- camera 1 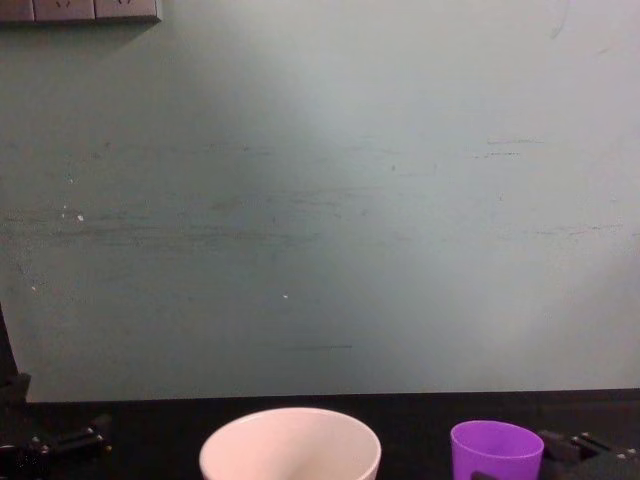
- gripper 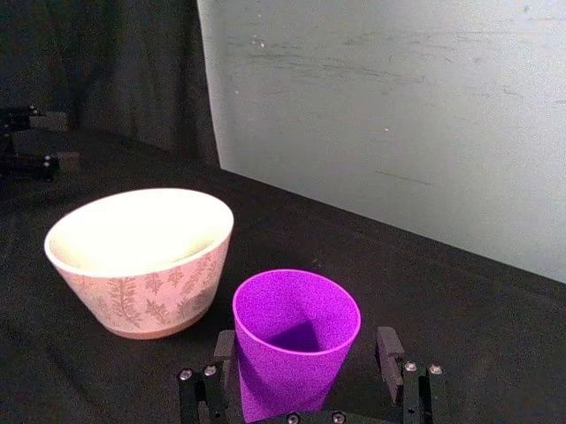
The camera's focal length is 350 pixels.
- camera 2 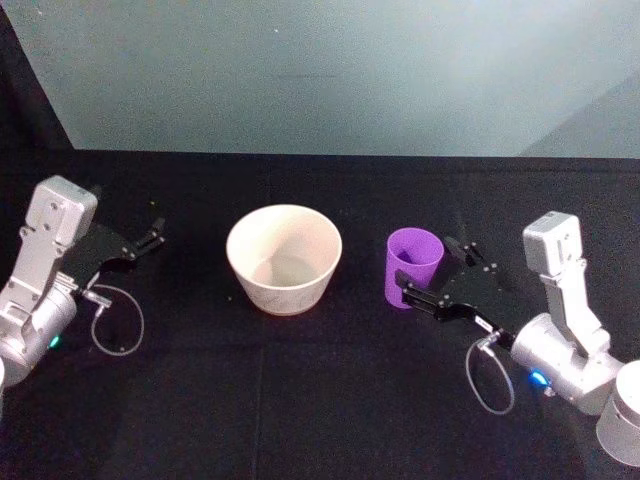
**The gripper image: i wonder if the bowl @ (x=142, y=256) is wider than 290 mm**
no

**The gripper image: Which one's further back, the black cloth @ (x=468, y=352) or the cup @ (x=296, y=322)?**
the black cloth

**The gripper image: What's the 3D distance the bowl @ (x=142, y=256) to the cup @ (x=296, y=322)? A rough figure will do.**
approximately 211 mm

